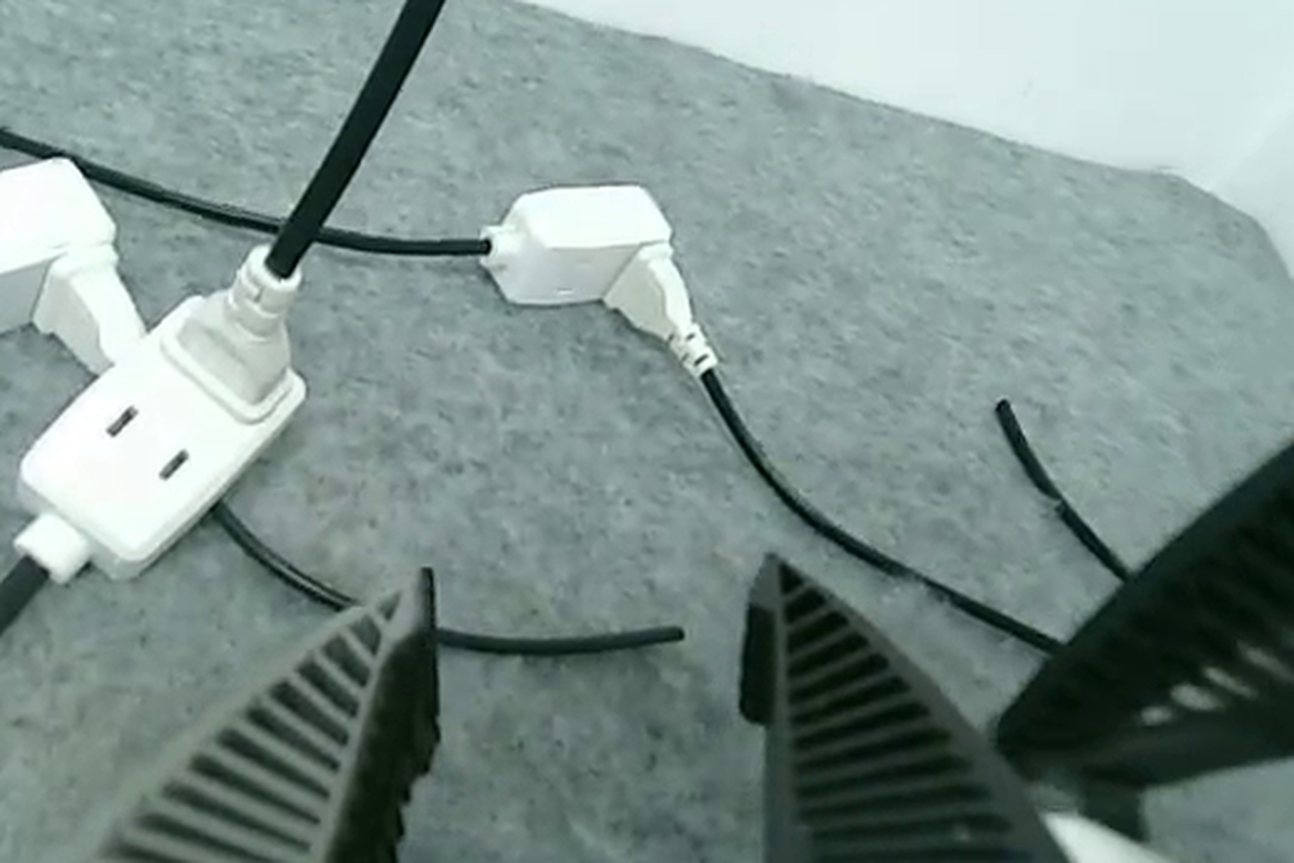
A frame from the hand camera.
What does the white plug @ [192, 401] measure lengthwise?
Roughly 6.3 cm
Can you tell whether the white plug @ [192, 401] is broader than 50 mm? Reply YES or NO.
NO
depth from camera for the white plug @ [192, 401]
Roughly 20.8 cm
